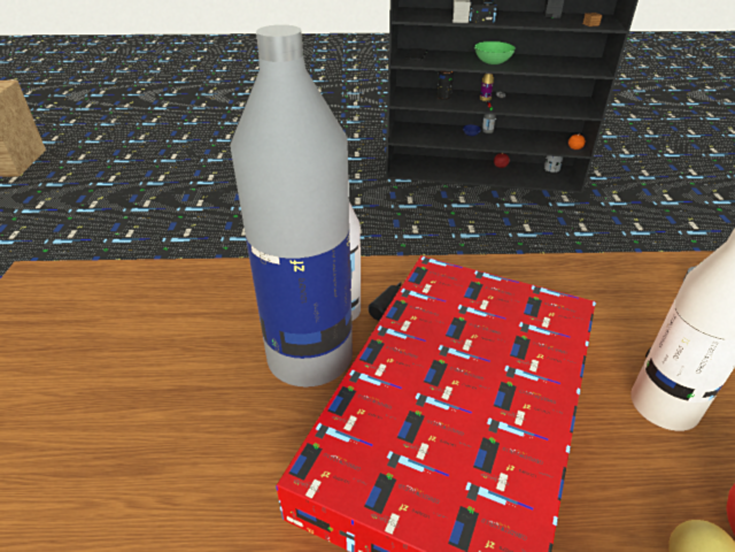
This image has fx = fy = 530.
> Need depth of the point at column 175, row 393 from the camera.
approximately 0.506 metres
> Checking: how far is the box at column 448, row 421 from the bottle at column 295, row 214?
approximately 0.201 metres
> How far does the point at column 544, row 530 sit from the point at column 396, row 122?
approximately 2.418 metres
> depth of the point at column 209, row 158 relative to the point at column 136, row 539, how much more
approximately 2.285 metres
